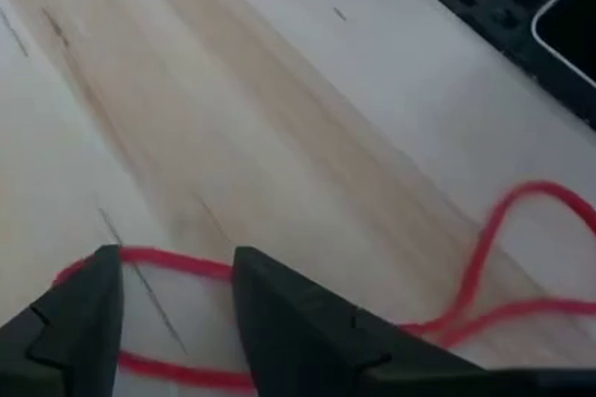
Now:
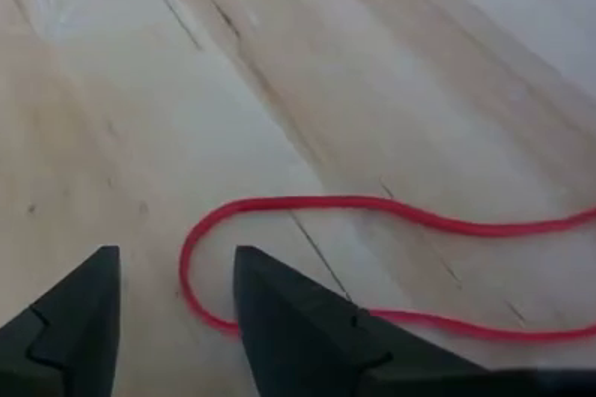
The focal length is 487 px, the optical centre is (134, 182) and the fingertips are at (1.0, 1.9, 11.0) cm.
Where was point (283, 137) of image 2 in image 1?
[103, 142]
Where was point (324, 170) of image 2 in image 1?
[146, 181]
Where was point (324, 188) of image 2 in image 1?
[146, 201]
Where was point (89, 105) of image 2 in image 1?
out of view
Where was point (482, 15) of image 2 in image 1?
[293, 48]
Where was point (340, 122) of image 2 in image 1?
[163, 134]
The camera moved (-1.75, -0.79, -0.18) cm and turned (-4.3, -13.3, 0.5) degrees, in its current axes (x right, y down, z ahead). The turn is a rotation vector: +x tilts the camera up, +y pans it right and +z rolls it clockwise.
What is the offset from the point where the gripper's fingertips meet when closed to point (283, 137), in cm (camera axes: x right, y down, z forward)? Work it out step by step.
Same point in image 1: (103, 142)
Lens distortion: small
With the camera's turn undone = (103, 142) rotated by (4.3, 13.3, -0.5) degrees = (217, 104)
Shift in x = 217 − 283 = -66 px
Pixels from centre = 217 − 134 = 83 px
Depth = (focal length × move right − pixels from centre × move ahead) / shift = (487 × (-1.75) − 83 × (-0.18)) / (-66) = (-852.25 − (-14.94)) / (-66) = -837.31 / (-66) = 12.7 cm
Right of the camera = (x − centre x) × depth / focal length = (283 − 134) × 12.7 / 487 = 3.9 cm
Down from the camera = (y − centre y) × depth / focal length = (137 − 182) × 12.7 / 487 = -1.2 cm
Offset = (right, down, depth) − fingertips = (3.9, -1.2, 12.7) − (1.0, 1.9, 11.0) = (2.9, -3.1, 1.7) cm
Would the fingertips close on that exact spot? no
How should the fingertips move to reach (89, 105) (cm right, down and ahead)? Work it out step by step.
Same point in image 1: out of view, so can't triangulate
Depth ≈ 13.5 cm
Right of the camera = (x − centre x) × depth / focal length = (89 − 134) × 13.5 / 487 = -1.2 cm
Down from the camera = (y − centre y) × depth / focal length = (105 − 182) × 13.5 / 487 = -2.1 cm
Offset = (right, down, depth) − fingertips = (-1.2, -2.1, 13.5) − (1.0, 1.9, 11.0) = (-2.2, -4.0, 2.5) cm
Would the fingertips close on that exact spot? no
